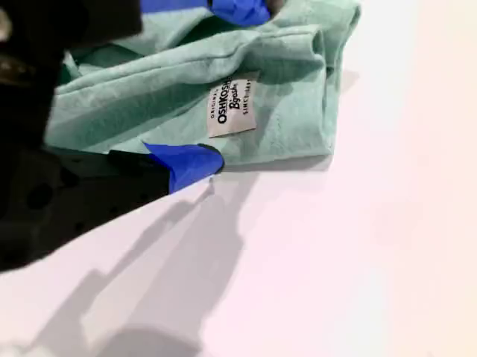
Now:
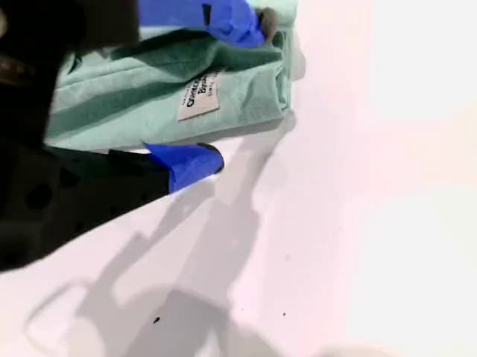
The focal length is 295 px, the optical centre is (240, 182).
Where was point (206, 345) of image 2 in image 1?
out of view
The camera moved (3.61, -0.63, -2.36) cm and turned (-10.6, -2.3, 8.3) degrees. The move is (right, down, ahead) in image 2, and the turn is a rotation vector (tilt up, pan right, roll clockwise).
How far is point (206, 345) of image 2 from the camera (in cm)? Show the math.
Same point in image 1: out of view, so can't triangulate
Depth: about 8.7 cm
